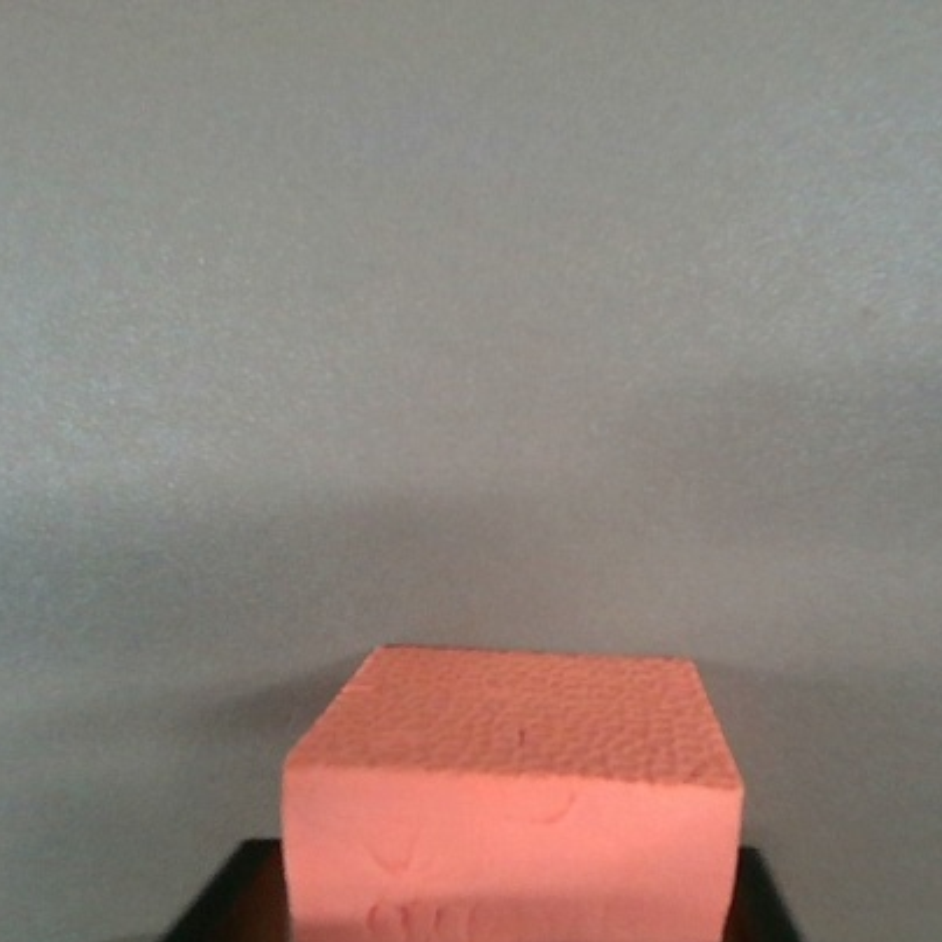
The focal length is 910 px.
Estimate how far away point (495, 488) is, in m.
0.162
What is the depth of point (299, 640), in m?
0.168
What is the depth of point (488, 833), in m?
0.115
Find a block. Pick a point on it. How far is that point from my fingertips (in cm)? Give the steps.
Where the fingertips would meet: at (501, 911), depth ~ 16.4 cm
Block: at (511, 826), depth ~ 11.4 cm
Forward = object depth - fingertip depth = 11.4 - 16.4 = -5.0 cm
Right of the fingertips ~ 0.5 cm
Down from the fingertips ~ -3.0 cm
Straight-line distance = sqrt(forward**2 + right**2 + down**2) = sqrt((-5.0)**2 + 0.5**2 + (-3.0)**2) = 5.9 cm
